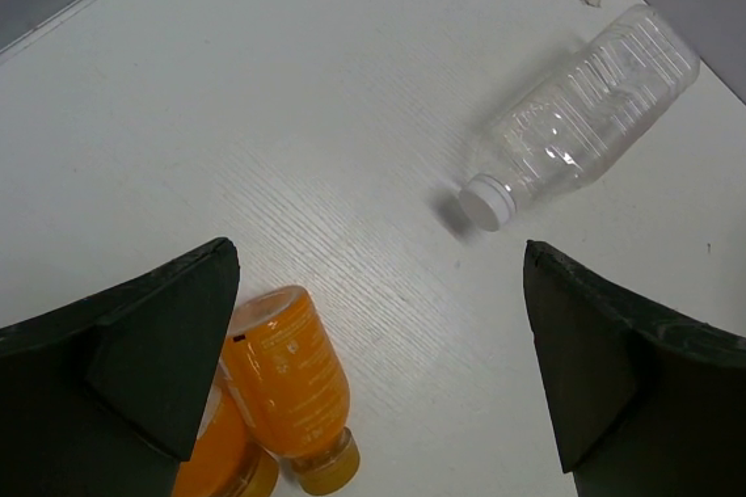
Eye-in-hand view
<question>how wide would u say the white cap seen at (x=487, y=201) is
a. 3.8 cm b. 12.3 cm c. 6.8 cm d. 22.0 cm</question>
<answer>a</answer>
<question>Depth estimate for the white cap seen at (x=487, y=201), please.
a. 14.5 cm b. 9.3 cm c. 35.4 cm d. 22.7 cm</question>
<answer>c</answer>
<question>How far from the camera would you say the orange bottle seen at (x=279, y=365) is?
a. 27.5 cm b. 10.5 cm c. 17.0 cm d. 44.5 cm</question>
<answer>a</answer>
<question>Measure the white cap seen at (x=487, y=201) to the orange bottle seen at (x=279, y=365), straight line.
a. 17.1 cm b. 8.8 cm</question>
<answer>a</answer>
